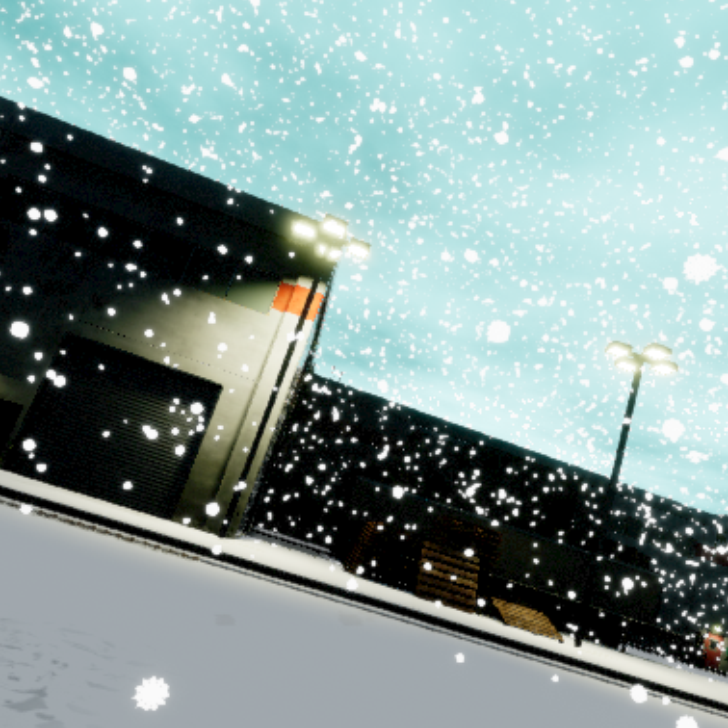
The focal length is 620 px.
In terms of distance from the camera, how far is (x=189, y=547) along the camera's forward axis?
1298 cm

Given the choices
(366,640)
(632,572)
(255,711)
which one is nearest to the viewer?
(255,711)

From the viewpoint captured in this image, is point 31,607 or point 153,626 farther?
point 153,626

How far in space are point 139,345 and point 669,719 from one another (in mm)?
17424

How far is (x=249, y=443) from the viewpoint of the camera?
19.8m

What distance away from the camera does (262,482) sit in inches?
1189

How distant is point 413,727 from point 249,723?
1677 millimetres

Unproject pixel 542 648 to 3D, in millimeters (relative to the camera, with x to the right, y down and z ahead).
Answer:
(4101, 6544, 13412)

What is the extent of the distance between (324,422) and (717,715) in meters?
31.3

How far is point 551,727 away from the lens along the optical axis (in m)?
6.56

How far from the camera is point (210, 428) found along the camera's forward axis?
19919 mm

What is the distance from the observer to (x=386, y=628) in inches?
425

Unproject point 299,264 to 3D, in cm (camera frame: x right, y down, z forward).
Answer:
(-212, -329, 2165)

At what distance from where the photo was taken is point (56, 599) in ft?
19.0

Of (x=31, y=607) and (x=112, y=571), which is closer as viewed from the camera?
(x=31, y=607)

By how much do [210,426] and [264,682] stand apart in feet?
50.8

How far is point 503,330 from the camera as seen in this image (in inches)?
180

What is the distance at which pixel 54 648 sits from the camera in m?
4.34

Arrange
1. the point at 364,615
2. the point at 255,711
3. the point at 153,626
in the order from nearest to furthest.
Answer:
the point at 255,711 → the point at 153,626 → the point at 364,615

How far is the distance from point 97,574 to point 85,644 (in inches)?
132

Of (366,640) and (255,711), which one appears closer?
(255,711)

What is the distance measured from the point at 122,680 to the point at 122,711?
532 mm

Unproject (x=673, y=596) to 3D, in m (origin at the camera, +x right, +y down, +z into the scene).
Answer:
(23.00, 17.34, 42.96)
